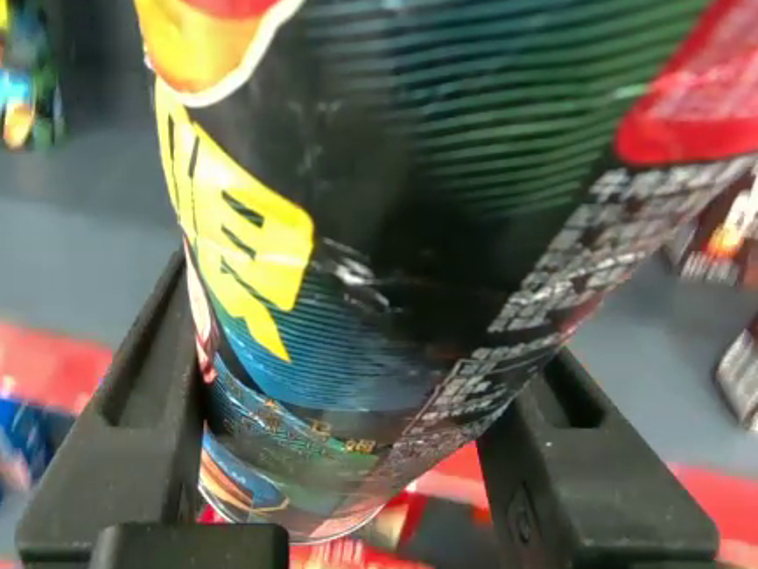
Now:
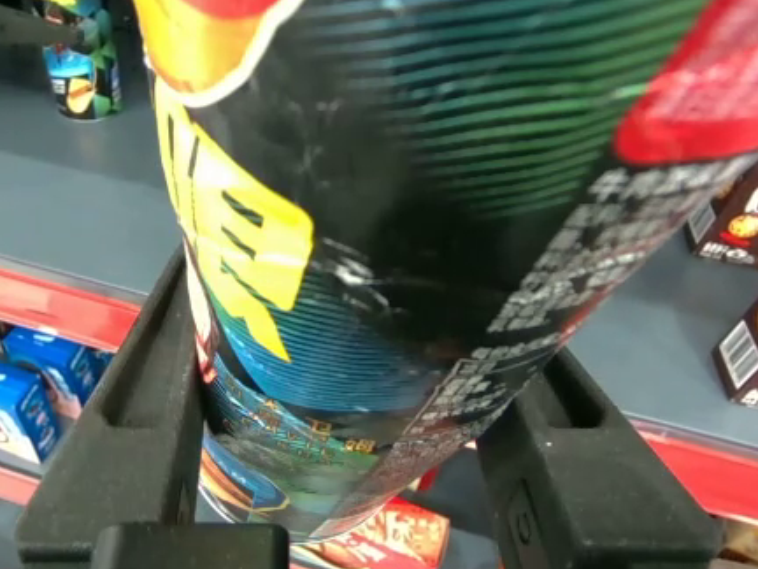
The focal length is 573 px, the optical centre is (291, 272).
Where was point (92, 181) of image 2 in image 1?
[33, 213]
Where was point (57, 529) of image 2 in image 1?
on the gripper
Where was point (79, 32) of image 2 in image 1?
[17, 53]
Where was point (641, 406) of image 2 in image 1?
[645, 434]
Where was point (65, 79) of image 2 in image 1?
[1, 109]
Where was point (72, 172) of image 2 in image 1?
[12, 205]
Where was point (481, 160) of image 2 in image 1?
on the gripper
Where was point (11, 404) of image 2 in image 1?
out of view
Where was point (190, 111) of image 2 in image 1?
on the gripper
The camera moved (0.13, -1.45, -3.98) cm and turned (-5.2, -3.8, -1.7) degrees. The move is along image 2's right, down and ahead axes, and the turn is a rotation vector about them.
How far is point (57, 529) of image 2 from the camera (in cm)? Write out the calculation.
Match in image 1: it moves with the camera, so can't triangulate
Depth ~ 6.6 cm
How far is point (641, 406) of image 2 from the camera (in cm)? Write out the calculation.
Match in image 1: (645, 434)
Lens distortion: small
With the camera's turn undone = (645, 434) rotated by (5.2, 3.8, 1.7) degrees = (687, 396)
Parallax in x = 687 - 641 = 46 px
Pixels from centre = 687 - 291 = 396 px
Depth = (focal length * move right - pixels from centre * move ahead) / parallax = (573 * 0.13 - 396 * (-3.98)) / 46 = (74.49 - (-1576.08)) / 46 = 1650.57 / 46 = 35.9 cm
